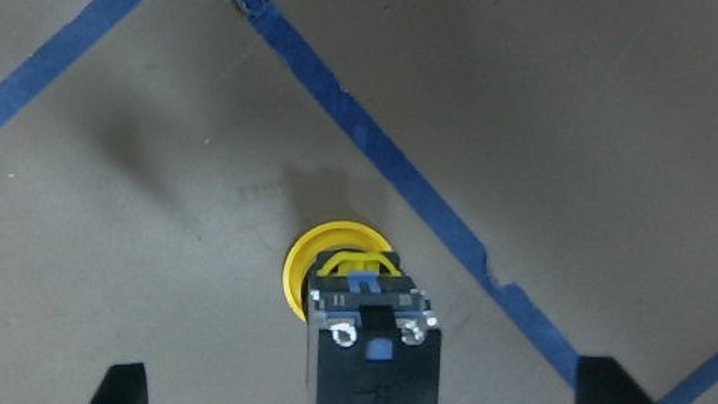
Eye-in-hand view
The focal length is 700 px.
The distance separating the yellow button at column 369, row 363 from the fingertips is 5 mm.
